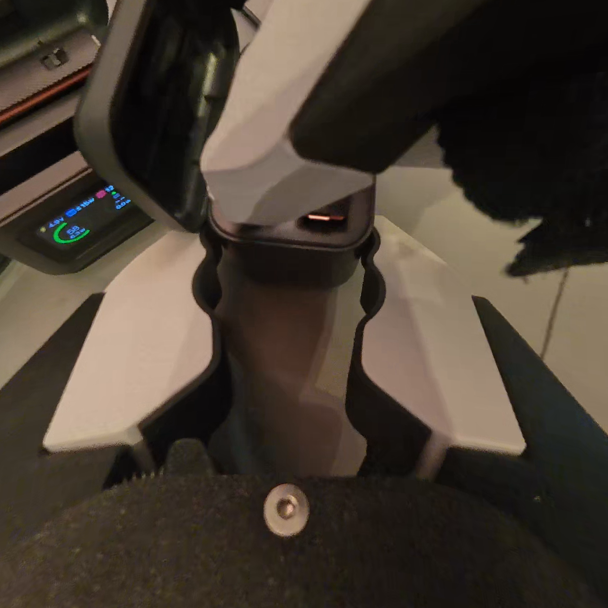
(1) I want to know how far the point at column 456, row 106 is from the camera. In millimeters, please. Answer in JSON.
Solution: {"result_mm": 40}
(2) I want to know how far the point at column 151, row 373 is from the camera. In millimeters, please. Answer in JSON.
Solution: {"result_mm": 73}
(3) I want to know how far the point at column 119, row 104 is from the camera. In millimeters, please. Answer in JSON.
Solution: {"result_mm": 67}
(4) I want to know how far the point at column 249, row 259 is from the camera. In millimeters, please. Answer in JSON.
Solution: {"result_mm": 119}
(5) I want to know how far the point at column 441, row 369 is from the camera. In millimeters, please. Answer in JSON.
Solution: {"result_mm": 77}
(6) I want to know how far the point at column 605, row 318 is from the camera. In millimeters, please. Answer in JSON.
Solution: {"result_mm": 158}
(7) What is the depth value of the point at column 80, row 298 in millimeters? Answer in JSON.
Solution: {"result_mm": 146}
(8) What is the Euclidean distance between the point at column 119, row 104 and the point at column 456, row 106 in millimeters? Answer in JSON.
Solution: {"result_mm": 61}
